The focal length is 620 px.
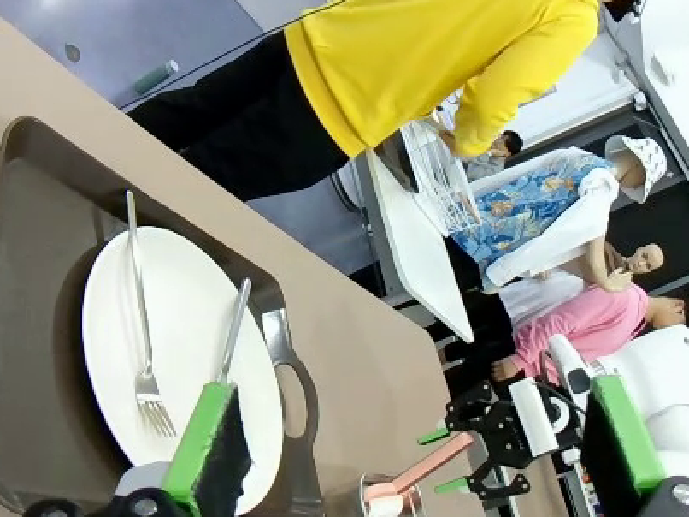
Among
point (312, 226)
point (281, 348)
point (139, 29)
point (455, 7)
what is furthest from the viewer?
point (312, 226)

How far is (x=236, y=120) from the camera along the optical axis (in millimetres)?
1334

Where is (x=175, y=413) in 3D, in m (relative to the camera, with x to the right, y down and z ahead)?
(-0.140, 0.127, 0.490)

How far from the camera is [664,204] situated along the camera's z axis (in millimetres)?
3645

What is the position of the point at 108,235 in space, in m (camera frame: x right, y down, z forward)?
(-0.203, -0.018, 0.509)

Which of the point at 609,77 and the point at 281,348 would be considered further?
the point at 609,77

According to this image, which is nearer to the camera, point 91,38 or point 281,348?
point 281,348

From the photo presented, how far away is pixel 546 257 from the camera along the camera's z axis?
7.491ft

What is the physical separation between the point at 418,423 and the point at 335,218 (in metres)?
2.453

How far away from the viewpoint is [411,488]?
768 mm

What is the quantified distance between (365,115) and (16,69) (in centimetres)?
87.7

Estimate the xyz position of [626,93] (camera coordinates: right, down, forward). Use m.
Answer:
(1.970, -1.152, 3.940)

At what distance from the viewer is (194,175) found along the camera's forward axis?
69.0 cm

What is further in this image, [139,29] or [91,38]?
[139,29]

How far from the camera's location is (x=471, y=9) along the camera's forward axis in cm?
112.8

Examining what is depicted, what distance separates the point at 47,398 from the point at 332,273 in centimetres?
60.3

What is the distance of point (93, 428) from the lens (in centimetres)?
41.4

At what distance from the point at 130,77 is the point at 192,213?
5.718 ft

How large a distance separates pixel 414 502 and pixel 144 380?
44.1 centimetres

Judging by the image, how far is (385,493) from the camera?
68.1 centimetres

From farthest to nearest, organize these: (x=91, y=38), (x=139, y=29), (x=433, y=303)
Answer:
1. (x=139, y=29)
2. (x=91, y=38)
3. (x=433, y=303)

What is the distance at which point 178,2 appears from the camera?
2688 millimetres

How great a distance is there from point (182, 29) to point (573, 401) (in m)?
2.561
